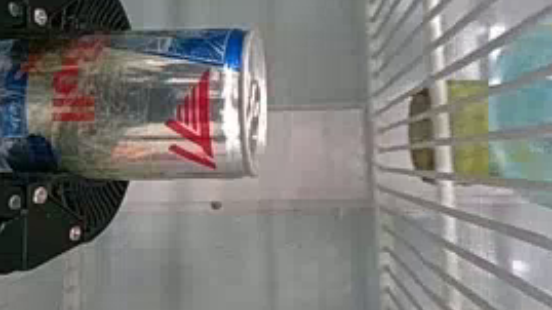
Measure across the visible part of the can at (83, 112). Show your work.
True span ~ 4.5 cm
Edges: (83, 35), (83, 175)
Span in pixels = 175 - 35 = 140 px
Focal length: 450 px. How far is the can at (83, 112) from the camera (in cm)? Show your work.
Depth = focal length * true span / span in pixels = 450 * 4.5 / 140 = 14.5 cm
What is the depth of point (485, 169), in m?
0.204
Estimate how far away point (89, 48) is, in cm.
14.4
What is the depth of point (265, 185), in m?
0.414
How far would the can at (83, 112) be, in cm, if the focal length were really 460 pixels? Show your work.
Depth = focal length * true span / span in pixels = 460 * 4.5 / 140 = 14.8 cm
